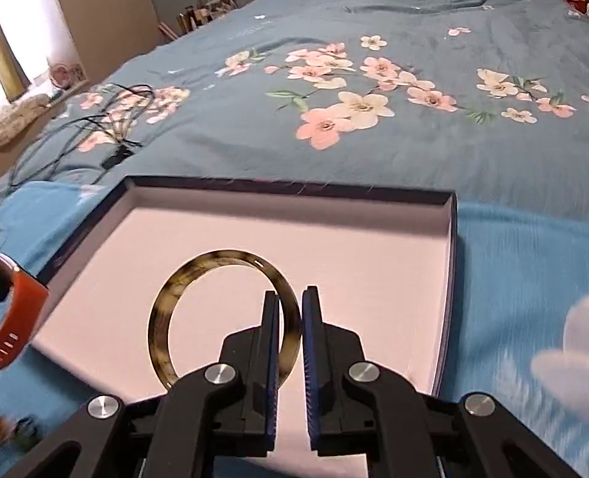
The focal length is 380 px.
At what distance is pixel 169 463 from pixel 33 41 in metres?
2.91

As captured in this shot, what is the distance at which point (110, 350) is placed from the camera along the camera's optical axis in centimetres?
23.3

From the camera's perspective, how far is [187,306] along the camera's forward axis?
0.822 feet

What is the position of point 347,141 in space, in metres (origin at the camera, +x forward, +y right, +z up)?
(0.470, 0.069, 0.124)

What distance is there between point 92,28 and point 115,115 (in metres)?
1.79

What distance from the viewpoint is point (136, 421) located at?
70mm

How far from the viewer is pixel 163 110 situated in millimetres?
837

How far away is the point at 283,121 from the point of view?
0.52 meters

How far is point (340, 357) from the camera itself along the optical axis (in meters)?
0.09

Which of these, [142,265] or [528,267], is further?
[142,265]

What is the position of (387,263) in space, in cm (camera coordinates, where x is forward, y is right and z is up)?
(24.3, 6.1, -1.7)

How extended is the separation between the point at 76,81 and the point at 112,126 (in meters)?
1.81

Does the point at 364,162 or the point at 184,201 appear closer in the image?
the point at 184,201

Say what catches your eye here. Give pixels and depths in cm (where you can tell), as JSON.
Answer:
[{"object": "bed", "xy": [407, 80], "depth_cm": 62.5}, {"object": "mottled bangle", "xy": [223, 318]}]

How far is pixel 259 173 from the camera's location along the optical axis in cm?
47.9

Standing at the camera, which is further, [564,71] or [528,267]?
[564,71]

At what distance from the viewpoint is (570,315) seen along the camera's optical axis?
0.585 ft

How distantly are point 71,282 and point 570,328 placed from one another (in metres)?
0.38
